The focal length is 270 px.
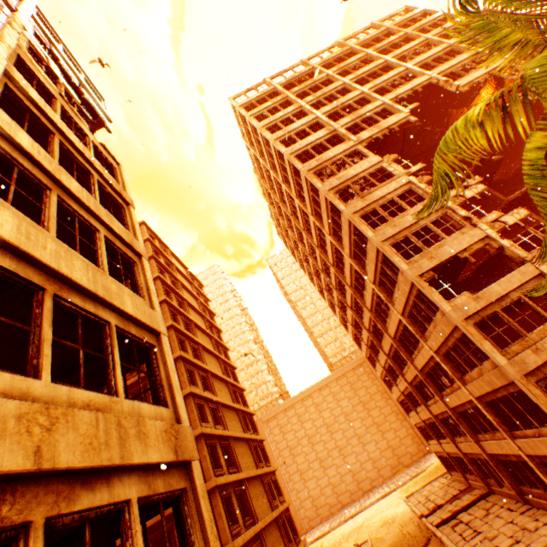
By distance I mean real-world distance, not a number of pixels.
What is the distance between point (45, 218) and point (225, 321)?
75522 mm

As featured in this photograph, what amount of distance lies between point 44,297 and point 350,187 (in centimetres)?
1939

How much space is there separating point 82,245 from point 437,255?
16.5 m

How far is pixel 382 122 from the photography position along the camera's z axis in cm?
2294

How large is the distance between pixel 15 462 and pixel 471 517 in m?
26.9

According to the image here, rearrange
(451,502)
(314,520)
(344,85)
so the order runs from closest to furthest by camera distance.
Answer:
1. (451,502)
2. (344,85)
3. (314,520)

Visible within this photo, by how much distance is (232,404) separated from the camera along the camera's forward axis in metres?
26.5

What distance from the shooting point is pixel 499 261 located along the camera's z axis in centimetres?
2166

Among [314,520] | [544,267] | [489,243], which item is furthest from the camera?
[314,520]

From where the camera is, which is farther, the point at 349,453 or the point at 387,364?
the point at 349,453

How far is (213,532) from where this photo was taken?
15.6 ft

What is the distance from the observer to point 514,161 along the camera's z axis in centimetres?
2958

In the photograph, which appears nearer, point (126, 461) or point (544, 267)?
point (126, 461)

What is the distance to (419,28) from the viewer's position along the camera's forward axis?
30.0 metres

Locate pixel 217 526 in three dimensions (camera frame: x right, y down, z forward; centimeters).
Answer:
(-321, 1451, 1566)

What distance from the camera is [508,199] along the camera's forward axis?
2195cm

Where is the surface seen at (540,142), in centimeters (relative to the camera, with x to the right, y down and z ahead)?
(504, -247, 516)

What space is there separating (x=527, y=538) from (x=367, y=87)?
33.3 meters

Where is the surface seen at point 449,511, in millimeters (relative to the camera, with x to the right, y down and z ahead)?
(13677, 18535, 21297)

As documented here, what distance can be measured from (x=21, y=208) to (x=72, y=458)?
6.31 meters

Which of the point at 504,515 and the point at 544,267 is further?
the point at 504,515

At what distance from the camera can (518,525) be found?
47.9ft

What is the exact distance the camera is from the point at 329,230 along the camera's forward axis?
23.7m
